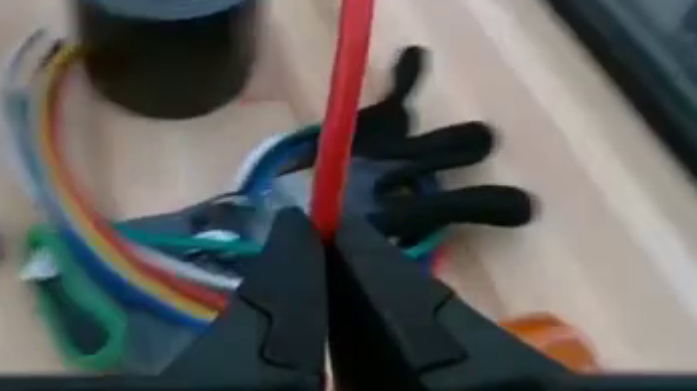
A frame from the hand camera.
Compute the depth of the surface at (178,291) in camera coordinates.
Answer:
approximately 0.277 metres
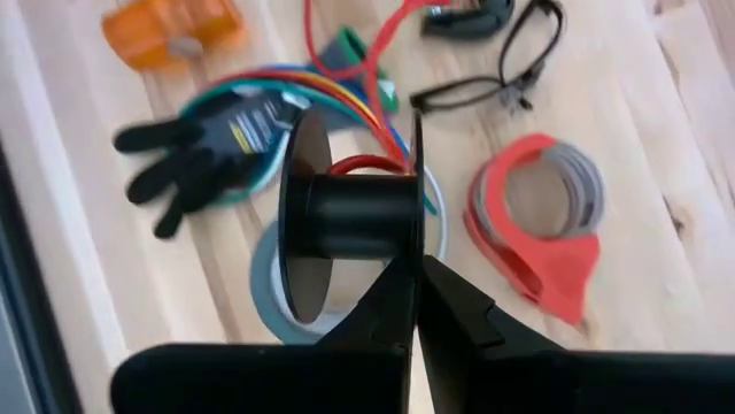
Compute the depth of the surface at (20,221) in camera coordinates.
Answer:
approximately 0.330 metres
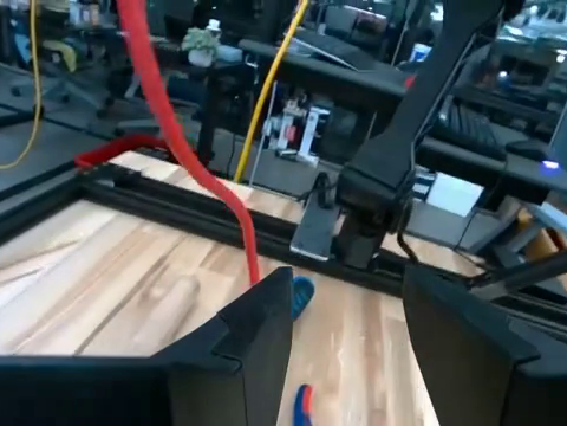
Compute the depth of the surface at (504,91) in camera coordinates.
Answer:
approximately 3.206 metres
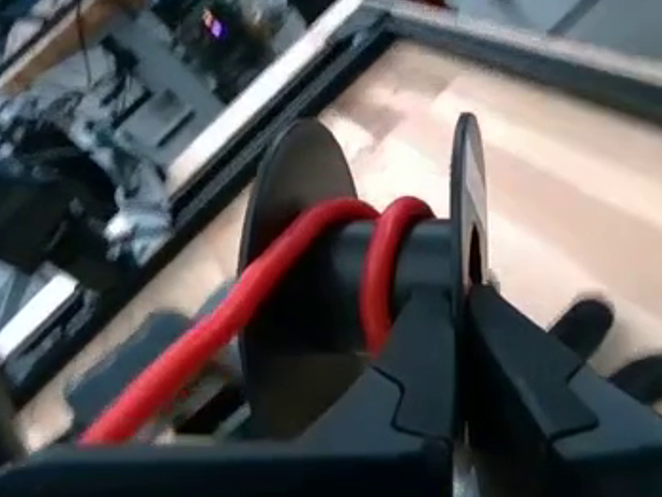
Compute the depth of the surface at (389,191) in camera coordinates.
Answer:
approximately 0.463 metres
